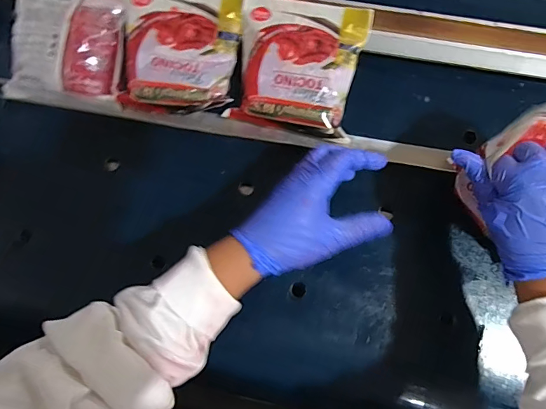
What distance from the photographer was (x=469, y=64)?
1.510 feet

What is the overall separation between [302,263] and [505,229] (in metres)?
0.161

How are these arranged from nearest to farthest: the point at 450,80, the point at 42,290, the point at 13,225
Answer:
the point at 450,80
the point at 13,225
the point at 42,290

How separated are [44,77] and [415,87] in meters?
0.441

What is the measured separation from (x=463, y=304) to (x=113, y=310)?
355 millimetres

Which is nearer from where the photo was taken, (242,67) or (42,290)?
(242,67)

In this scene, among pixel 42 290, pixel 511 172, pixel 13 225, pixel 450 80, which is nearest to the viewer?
pixel 511 172

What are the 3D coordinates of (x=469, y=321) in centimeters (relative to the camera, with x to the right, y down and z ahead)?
(21.9, 12.9, 44.2)

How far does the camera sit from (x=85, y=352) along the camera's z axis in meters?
0.293

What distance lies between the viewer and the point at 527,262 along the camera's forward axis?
0.300 meters

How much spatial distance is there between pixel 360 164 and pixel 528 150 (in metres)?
0.133

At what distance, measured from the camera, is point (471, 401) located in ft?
1.435

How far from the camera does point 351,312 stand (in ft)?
1.497

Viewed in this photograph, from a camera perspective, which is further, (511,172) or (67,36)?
(67,36)

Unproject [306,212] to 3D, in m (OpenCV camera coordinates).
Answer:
(0.029, 0.007, 0.343)

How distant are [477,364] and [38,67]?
608mm

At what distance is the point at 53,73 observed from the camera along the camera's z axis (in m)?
0.506

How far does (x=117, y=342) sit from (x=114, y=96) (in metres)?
0.323

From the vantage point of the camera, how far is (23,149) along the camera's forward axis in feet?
1.970

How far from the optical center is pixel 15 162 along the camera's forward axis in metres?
0.597

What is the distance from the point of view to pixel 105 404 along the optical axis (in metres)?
0.305

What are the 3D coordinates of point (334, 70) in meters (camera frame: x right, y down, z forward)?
(0.070, -0.151, 0.455)

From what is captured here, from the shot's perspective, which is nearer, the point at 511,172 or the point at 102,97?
the point at 511,172
